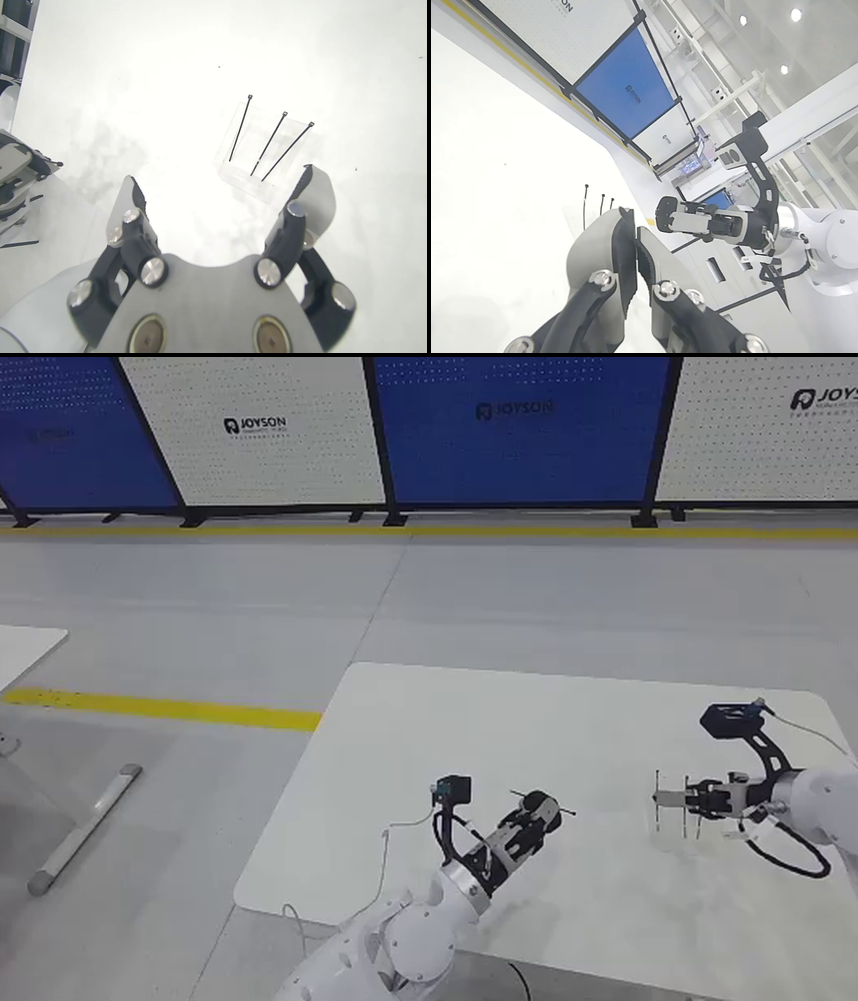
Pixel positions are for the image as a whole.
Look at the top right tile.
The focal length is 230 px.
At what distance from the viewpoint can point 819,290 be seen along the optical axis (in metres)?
0.298

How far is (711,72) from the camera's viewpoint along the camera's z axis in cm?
460.9

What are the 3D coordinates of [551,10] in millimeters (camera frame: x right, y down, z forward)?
(-577, -984, 1570)

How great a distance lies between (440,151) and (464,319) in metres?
0.158

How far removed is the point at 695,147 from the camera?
3.907 meters

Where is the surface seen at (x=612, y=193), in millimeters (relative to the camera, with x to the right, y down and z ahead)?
(-80, 48, 573)

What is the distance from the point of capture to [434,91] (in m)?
0.258

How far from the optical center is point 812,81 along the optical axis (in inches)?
143.57

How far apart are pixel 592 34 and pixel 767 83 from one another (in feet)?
11.484

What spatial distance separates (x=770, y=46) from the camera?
4.022 metres

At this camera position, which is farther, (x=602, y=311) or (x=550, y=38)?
(x=550, y=38)

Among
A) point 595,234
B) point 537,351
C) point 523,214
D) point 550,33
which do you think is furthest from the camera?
point 550,33

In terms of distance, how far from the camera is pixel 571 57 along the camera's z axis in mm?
1849

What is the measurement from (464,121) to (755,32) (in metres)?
4.788

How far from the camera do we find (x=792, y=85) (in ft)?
12.979

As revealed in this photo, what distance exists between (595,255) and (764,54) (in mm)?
4876

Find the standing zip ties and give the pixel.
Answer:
[603, 195]

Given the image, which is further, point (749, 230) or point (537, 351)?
point (749, 230)
